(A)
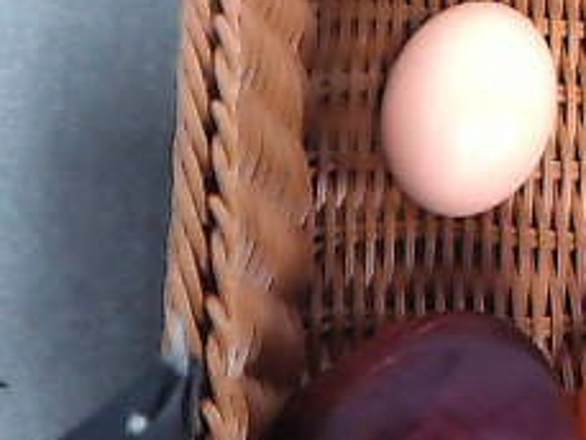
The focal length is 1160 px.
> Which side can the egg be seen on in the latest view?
right
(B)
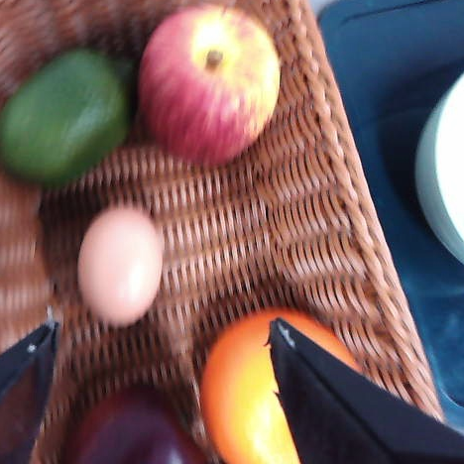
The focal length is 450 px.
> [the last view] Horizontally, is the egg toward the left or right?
left
